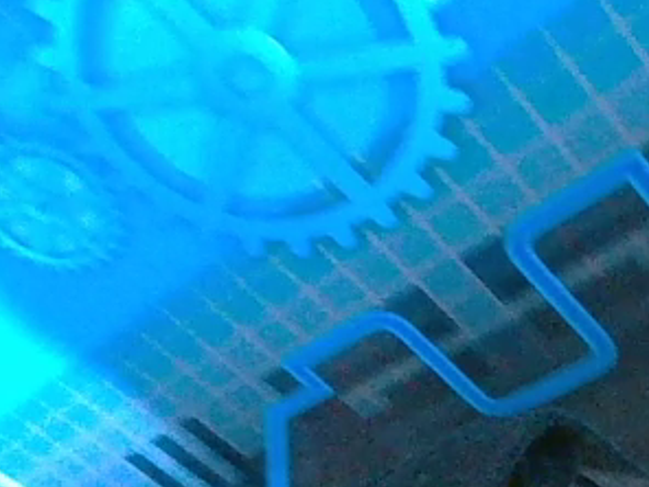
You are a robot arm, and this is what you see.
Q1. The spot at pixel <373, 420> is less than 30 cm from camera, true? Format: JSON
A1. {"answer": false}

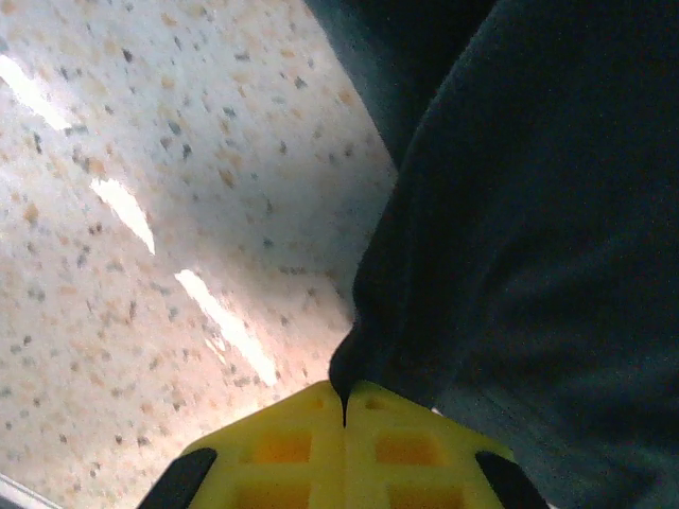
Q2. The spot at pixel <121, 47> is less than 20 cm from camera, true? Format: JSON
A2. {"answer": true}

